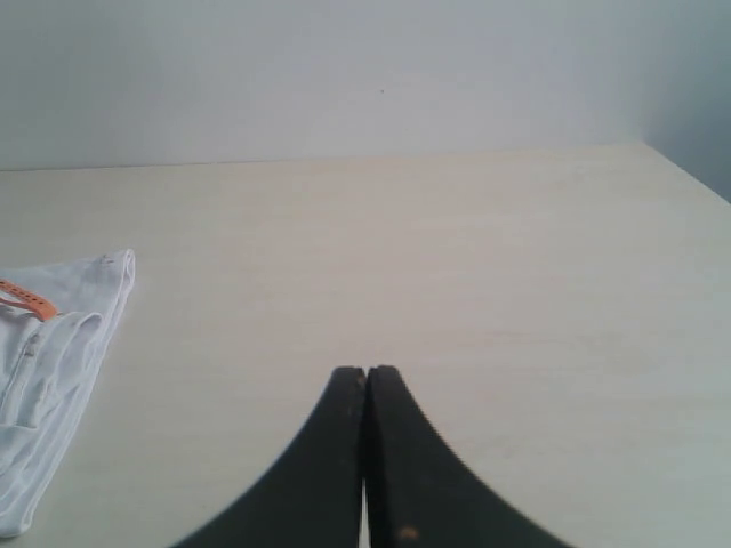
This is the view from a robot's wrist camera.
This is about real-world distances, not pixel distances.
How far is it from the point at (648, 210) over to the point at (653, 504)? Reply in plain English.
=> Measured point to point, the point at (648, 210) and the point at (653, 504) are 34.9 centimeters apart.
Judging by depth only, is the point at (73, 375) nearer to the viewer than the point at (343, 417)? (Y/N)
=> N
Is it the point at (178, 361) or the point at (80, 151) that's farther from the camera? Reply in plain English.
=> Looking at the point at (178, 361) and the point at (80, 151), the one further back is the point at (80, 151).
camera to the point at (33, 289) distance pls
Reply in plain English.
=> Looking through the camera, the point at (33, 289) is about 44.3 centimeters away.
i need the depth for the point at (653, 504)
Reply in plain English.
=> The depth of the point at (653, 504) is 30.0 centimeters.
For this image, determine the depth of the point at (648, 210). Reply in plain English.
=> Looking through the camera, the point at (648, 210) is about 57.1 centimeters away.
